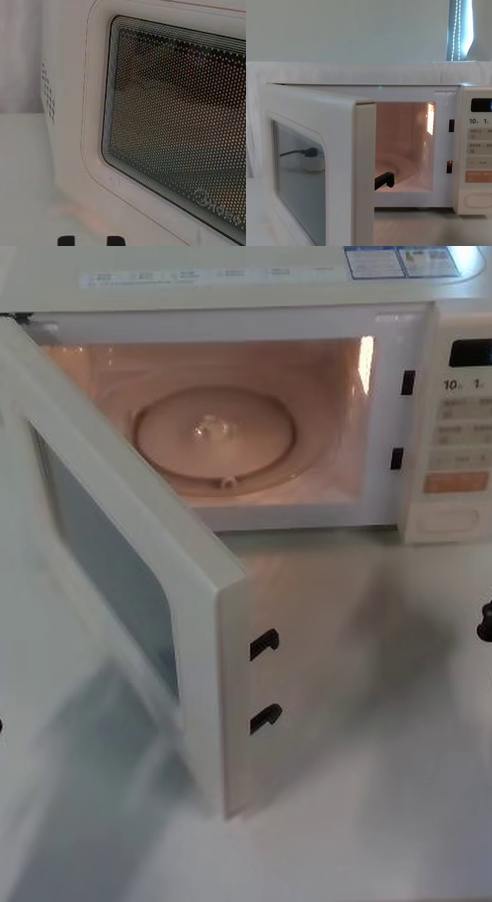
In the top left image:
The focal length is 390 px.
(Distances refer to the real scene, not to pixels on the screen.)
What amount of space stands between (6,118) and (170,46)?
1.272ft

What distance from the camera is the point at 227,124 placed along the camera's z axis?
0.805 ft

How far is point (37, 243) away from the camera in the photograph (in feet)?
1.10

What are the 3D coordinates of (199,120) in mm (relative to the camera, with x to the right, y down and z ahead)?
(48, -1, 260)

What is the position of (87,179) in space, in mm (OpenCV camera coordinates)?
(-33, 51, 356)

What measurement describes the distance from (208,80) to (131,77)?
6.5 cm

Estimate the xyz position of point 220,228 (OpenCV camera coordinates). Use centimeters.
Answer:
(6.2, 6.8, 26.3)

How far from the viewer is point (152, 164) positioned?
0.30 m

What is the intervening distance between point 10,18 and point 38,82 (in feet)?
0.39

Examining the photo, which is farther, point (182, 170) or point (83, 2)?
point (83, 2)

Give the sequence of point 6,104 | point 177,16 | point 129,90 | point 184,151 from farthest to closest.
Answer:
point 6,104 → point 129,90 → point 184,151 → point 177,16

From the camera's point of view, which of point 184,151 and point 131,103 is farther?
point 131,103

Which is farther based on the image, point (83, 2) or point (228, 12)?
point (83, 2)

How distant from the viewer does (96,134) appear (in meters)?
0.34

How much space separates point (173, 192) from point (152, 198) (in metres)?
0.02

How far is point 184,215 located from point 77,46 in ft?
0.52

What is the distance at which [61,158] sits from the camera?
37.5 centimetres

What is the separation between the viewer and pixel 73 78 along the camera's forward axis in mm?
339

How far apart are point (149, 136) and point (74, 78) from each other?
91 mm

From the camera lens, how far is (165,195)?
0.29m

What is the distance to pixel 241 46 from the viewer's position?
224mm

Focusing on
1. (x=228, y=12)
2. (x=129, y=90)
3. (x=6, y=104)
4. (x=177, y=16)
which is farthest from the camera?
(x=6, y=104)

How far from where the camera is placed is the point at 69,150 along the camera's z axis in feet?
1.21
